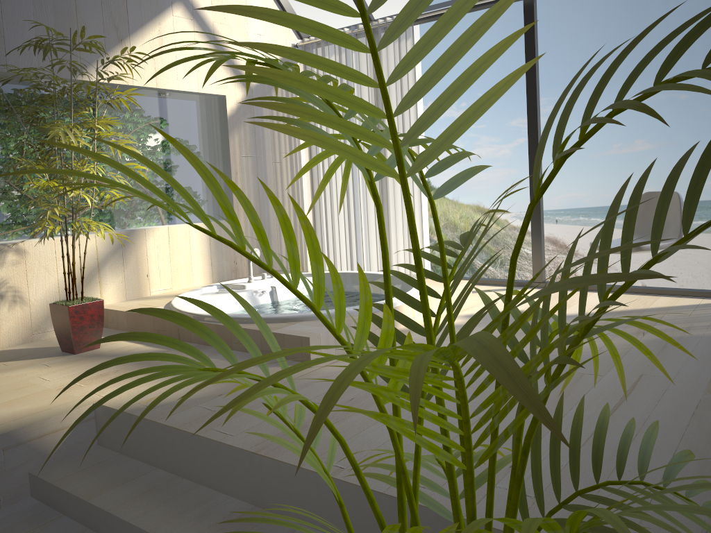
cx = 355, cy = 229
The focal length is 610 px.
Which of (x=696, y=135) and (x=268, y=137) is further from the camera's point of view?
(x=696, y=135)

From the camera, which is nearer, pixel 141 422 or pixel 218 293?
pixel 141 422

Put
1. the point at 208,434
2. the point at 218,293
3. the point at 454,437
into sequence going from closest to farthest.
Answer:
the point at 454,437, the point at 208,434, the point at 218,293

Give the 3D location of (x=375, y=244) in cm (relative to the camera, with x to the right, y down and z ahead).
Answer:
(17, 13, 515)

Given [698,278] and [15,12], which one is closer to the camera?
[15,12]

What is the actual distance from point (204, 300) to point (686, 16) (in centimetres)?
1260

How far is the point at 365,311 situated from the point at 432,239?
13823mm

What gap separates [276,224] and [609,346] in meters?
4.52

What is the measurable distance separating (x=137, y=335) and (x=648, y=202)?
3656 millimetres

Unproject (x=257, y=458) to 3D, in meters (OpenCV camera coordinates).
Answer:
(-0.30, 0.70, 1.89)

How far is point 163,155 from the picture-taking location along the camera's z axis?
438cm

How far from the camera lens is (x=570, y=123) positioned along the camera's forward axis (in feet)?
45.1

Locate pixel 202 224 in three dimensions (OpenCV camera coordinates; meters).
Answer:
(-1.15, -0.04, 4.60)

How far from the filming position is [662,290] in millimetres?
3909

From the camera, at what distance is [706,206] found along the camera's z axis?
12734 mm

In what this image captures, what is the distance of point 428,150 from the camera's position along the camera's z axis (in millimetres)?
553

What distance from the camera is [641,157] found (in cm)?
1325

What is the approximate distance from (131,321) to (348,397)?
1.87m

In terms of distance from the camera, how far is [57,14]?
3729 mm

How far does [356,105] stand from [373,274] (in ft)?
13.0

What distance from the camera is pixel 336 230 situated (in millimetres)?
5356

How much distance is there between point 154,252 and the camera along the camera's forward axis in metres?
4.27

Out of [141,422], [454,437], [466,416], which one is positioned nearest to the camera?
[466,416]
